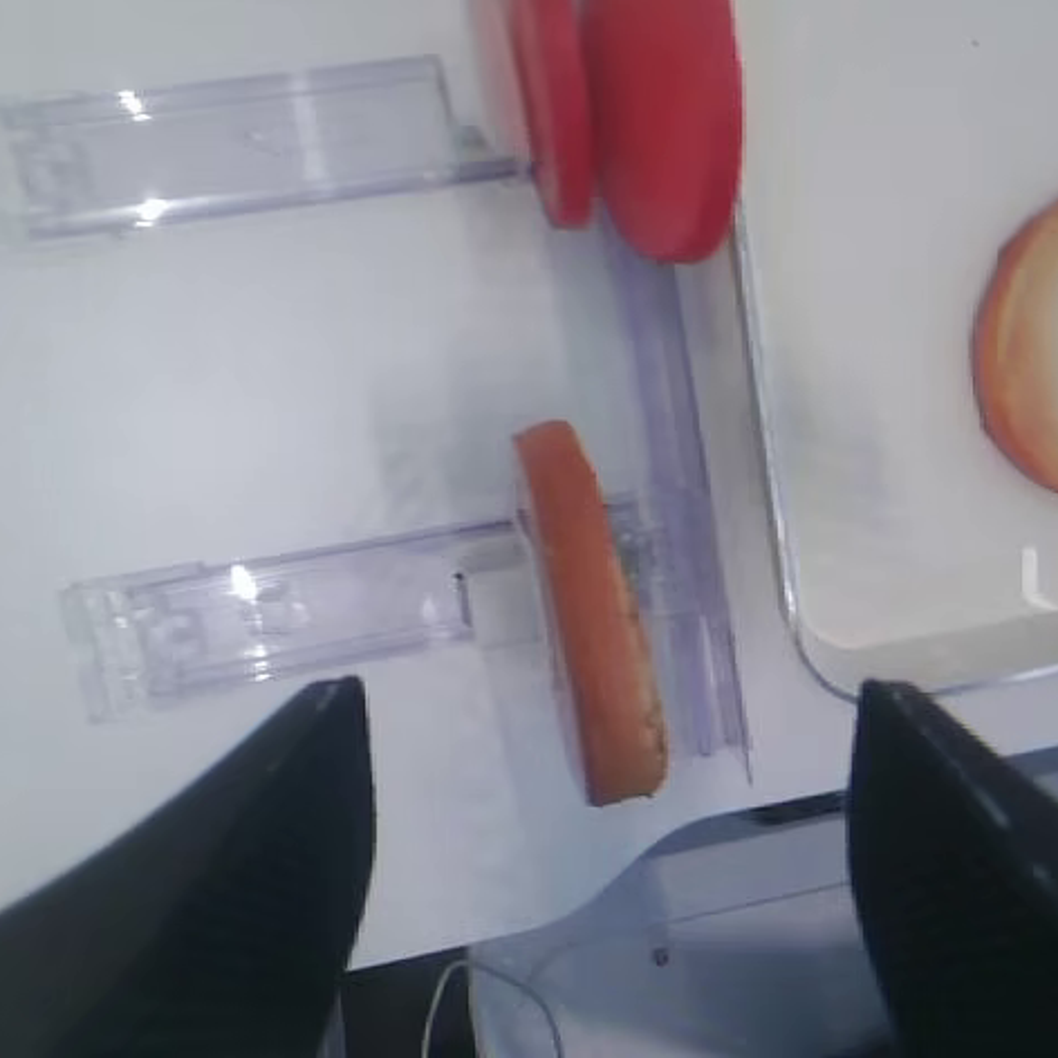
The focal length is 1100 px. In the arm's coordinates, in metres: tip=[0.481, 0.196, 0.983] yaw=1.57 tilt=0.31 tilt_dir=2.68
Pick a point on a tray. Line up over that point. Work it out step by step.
Tray: pixel (940, 570)
Spot straight below the gripper: (528, 543)
Gap right in the picture ≈ 0.138 m
Gap up in the picture ≈ -0.028 m
Picture right, in the arm's axes = (cos(yaw), sin(yaw)) = (cos(1.57), sin(1.57)) = (0.001, 1.000)
Picture up, in the arm's axes = (-sin(yaw), cos(yaw)) = (-1.000, 0.001)
Move = gap right × picture right + gap up × picture up = 0.138 × (0.001, 1.000) + (-0.028) × (-1.000, 0.001) = (0.028, 0.138) m
Goal = tip + move = (0.481, 0.196) + (0.028, 0.138) = (0.509, 0.334) m
Distance to move = √(0.028² + 0.138²) = 0.141 m
Lined up before the move (within 0.02 m)? 0.141 ≥ 0.02, so no
